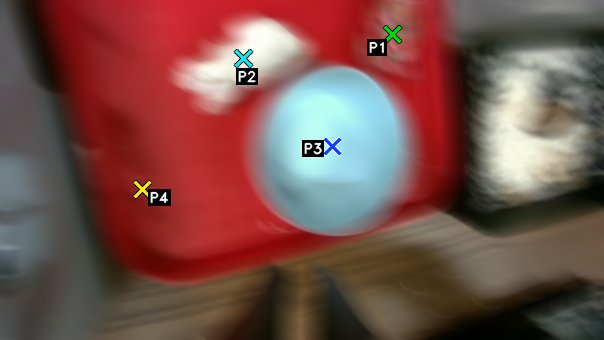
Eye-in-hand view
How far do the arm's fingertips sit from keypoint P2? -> About 6.3 inches.
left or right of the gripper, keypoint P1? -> Right.
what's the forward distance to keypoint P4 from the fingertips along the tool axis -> About 4.9 inches.
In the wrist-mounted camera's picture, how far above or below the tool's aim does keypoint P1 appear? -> Up 2.5 inches.
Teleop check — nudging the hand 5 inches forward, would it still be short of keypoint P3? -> Yes.
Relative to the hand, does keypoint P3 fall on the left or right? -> Right.
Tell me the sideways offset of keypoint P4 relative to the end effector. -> Left 4.6 inches.
